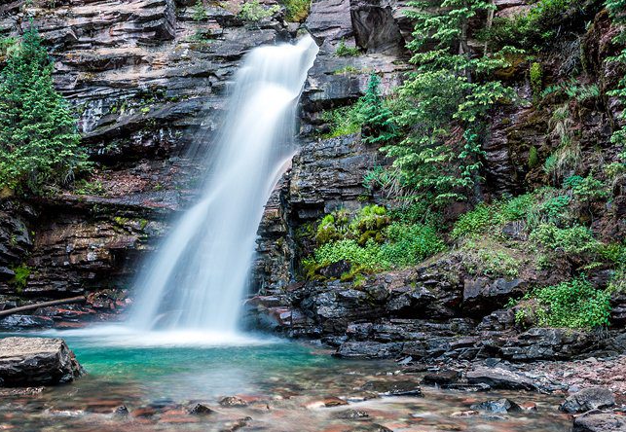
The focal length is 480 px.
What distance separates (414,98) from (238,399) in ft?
31.9

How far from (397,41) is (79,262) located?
13.7 meters

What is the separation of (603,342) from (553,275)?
1529mm

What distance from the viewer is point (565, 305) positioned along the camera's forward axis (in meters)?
8.81

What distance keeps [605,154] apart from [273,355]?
8.05 meters

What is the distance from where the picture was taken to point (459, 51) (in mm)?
13806

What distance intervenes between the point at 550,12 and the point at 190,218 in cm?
1206

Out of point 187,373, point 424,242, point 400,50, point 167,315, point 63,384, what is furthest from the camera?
point 400,50

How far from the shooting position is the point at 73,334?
13.0m

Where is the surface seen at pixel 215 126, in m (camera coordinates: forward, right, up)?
(18.04, -3.70, 3.42)

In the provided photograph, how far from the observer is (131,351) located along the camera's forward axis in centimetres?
1027

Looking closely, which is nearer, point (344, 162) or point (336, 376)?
point (336, 376)

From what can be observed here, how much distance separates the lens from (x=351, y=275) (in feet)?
36.8

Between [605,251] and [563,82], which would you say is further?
[563,82]

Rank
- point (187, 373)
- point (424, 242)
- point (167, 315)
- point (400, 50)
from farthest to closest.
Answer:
point (400, 50)
point (167, 315)
point (424, 242)
point (187, 373)

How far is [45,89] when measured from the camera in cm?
1638

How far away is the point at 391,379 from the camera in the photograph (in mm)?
7409

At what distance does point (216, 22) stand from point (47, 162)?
38.0 ft

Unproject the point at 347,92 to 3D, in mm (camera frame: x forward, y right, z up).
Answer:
(16863, 1190, 4328)

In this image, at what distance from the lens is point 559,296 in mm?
8884

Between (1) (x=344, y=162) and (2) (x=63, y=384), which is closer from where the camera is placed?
(2) (x=63, y=384)

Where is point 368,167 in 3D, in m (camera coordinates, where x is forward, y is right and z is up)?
(13.64, 1.57, 1.37)

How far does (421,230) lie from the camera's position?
11.9 meters
